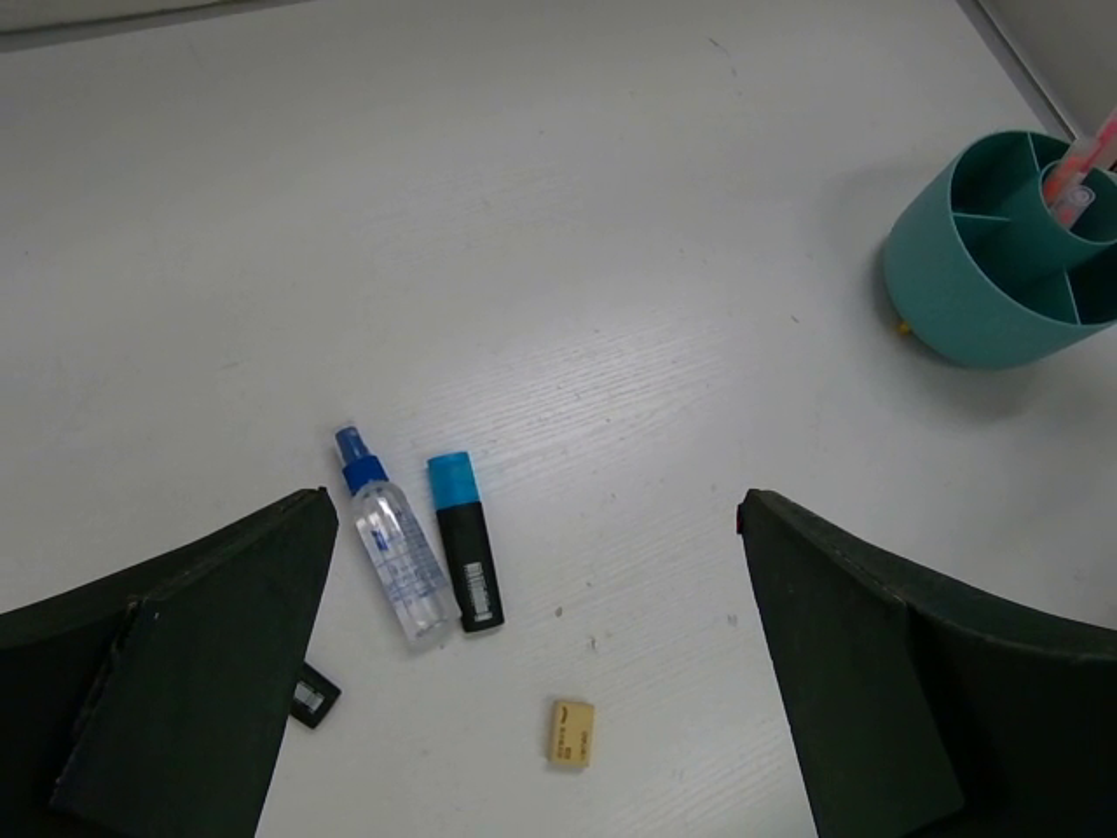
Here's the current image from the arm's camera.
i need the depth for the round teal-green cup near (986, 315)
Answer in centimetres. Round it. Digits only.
44

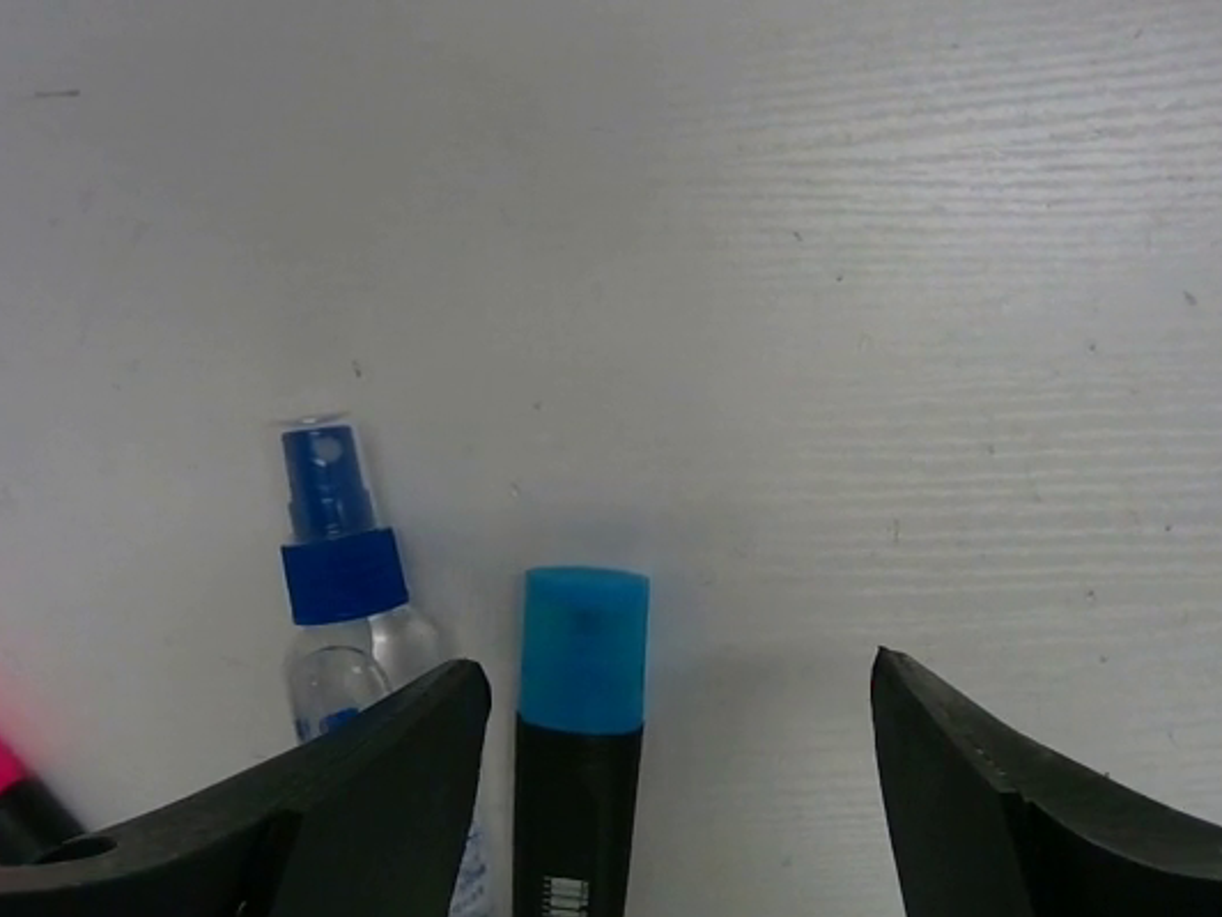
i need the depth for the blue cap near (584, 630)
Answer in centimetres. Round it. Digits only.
19

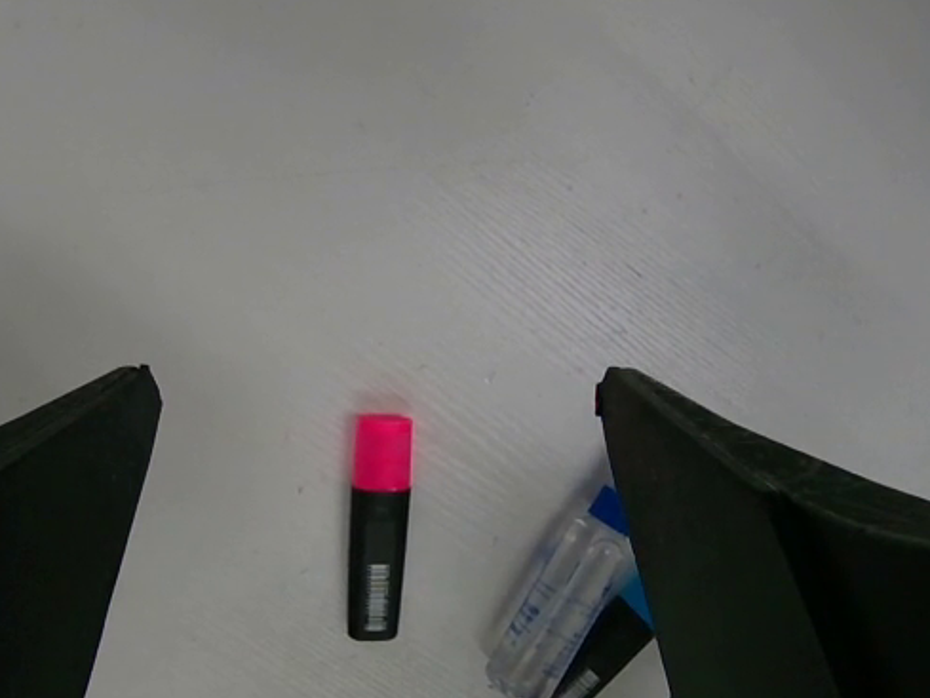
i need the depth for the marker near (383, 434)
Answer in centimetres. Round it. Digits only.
34

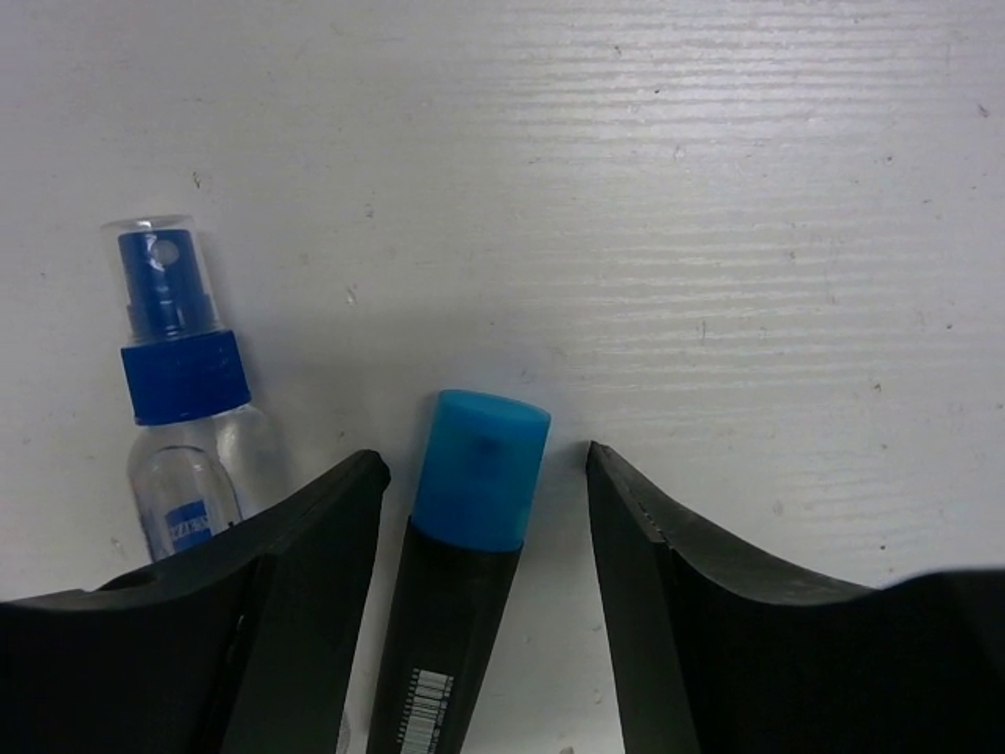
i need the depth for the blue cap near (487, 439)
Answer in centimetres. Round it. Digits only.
13

